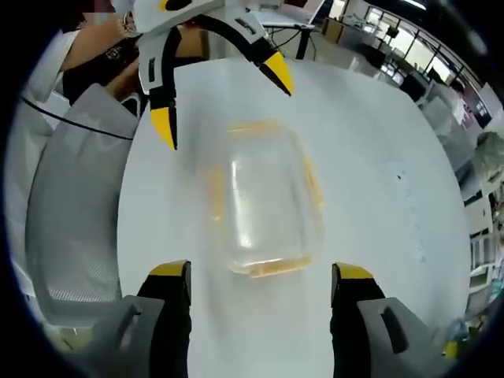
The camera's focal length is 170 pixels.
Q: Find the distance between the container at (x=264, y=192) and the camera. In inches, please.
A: 10.1 inches.
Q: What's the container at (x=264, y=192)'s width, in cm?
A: 17.5 centimetres.
